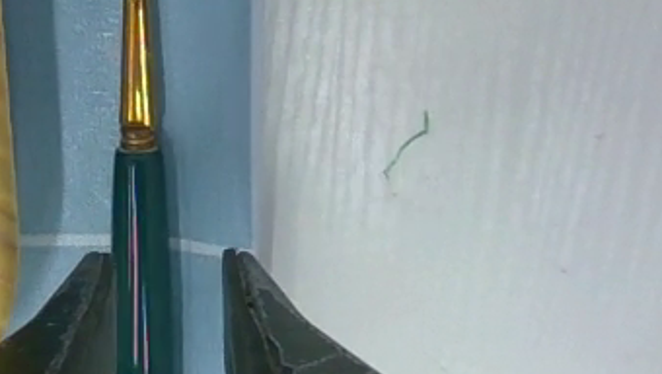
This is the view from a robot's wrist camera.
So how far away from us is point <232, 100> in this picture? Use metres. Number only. 0.176
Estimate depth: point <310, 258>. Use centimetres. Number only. 20.0
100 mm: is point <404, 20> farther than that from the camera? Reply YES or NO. YES
